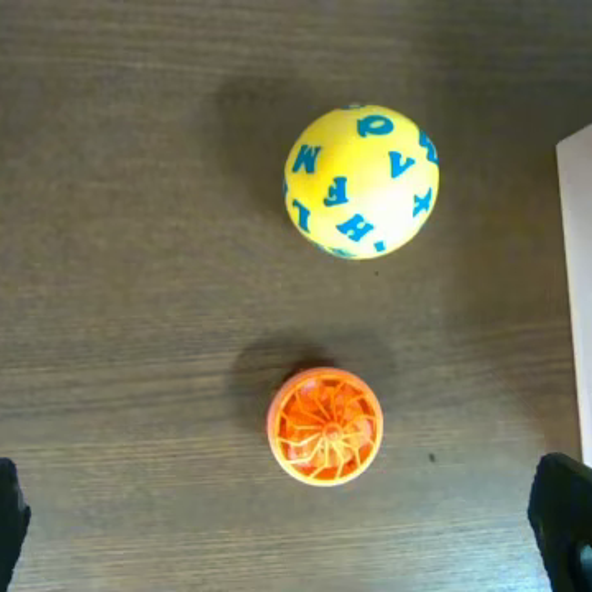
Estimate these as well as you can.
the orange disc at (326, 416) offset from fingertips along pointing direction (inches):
4.6
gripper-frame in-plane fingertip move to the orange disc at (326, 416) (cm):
right by 2.0; down by 7.7
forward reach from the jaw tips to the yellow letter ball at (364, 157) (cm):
13.7
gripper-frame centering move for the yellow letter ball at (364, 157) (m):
right by 0.032; up by 0.031
